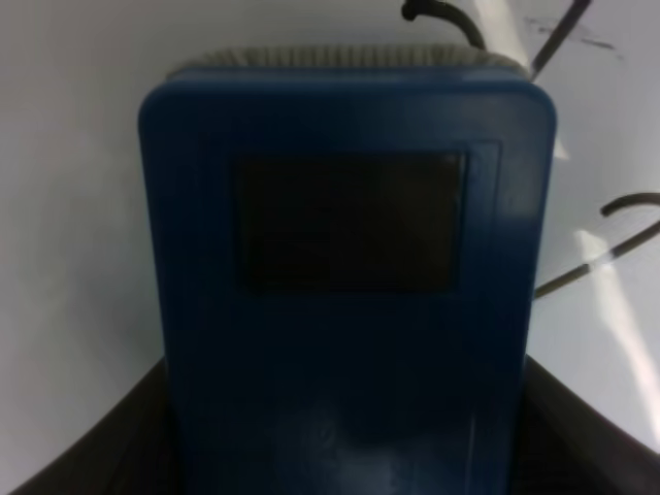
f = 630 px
Give the 3D distance separating the spot at (73, 117) and the spot at (12, 442).
Answer:
7.6 cm.
Estimate the distance from the camera to the spot at (54, 198).
Answer:
11.8 cm.
what is distance of the spot at (73, 117) to the camera
Answer:
11.3 cm.
